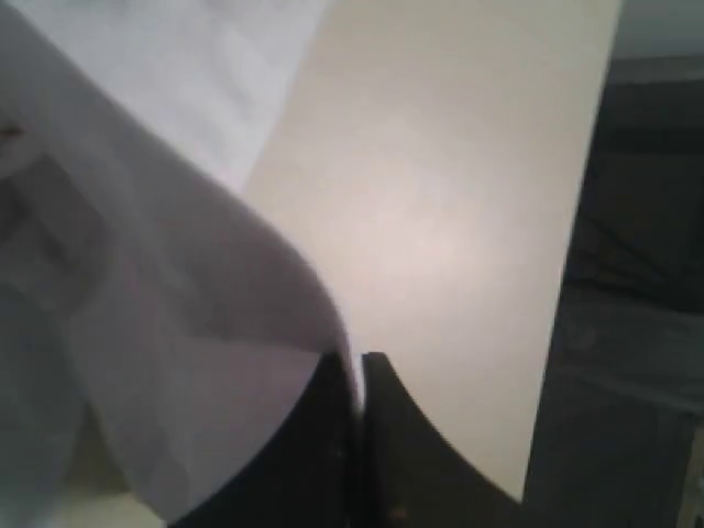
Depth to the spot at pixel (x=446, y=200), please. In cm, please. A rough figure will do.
33cm

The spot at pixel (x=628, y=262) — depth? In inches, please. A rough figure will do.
68in

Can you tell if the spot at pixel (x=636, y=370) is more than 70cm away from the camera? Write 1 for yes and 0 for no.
1

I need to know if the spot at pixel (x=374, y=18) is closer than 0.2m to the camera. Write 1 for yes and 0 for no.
0

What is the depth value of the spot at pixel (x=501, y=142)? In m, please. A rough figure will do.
0.36m

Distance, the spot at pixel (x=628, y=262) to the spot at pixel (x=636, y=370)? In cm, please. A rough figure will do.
40cm

